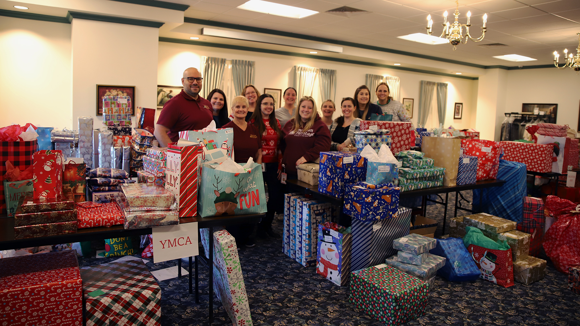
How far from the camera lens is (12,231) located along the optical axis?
1753 millimetres

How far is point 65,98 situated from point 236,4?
3306 millimetres

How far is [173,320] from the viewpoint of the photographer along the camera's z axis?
2377 millimetres

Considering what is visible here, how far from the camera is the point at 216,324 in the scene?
91.9 inches

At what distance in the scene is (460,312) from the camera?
2.63m

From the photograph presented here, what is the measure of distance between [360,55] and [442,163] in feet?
20.3

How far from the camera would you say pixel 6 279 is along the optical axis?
5.74 ft

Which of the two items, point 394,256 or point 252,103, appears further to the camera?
point 252,103

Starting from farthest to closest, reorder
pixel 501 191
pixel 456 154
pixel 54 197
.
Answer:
pixel 501 191 > pixel 456 154 > pixel 54 197

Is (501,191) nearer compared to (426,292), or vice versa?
(426,292)

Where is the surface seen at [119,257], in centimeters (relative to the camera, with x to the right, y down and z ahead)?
(-154, 86, 334)

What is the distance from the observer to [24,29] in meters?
5.78

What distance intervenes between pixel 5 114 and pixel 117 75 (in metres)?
1.92

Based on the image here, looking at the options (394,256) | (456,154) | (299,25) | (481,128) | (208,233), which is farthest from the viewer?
(481,128)

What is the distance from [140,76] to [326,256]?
4.57 m

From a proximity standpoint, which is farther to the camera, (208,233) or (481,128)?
(481,128)

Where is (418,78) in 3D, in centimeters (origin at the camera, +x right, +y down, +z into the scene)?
(404, -268, 1166)

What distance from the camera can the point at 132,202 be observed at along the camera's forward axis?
191 cm

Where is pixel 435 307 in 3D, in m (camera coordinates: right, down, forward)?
(1.05, 1.05, 2.69)

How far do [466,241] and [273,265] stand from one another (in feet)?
5.70

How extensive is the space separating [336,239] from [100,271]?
167 cm

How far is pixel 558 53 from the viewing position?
9.34m

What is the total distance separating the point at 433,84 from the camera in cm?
1206
